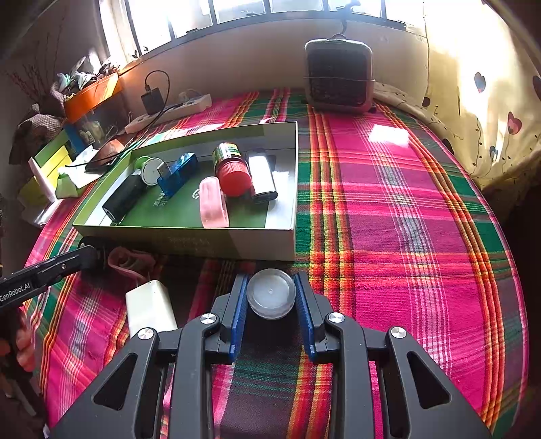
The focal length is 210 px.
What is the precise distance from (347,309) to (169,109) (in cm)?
53.1

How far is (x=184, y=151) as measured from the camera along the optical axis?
24.4 cm

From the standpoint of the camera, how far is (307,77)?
0.910ft

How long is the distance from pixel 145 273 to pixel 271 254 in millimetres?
106

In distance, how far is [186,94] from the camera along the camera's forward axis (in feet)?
1.408

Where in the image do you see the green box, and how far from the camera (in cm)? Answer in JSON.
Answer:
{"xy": [237, 241], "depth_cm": 13.0}

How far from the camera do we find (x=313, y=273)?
0.440ft

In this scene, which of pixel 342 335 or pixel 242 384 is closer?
pixel 342 335

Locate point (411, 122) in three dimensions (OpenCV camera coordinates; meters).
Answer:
(0.256, -0.187, 0.274)

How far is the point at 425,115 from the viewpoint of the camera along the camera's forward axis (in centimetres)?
28.1

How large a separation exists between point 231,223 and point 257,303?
8.0cm

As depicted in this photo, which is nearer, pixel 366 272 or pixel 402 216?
pixel 366 272

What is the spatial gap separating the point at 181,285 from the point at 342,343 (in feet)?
0.394

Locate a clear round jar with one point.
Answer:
(271,293)

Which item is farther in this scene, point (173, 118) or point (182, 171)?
point (173, 118)

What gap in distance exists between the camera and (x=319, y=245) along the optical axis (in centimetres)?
14.7

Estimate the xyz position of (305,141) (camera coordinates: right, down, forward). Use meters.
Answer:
(0.046, -0.109, 0.247)

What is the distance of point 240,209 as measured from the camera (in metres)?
0.180

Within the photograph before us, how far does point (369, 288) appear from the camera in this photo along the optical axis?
0.393 feet
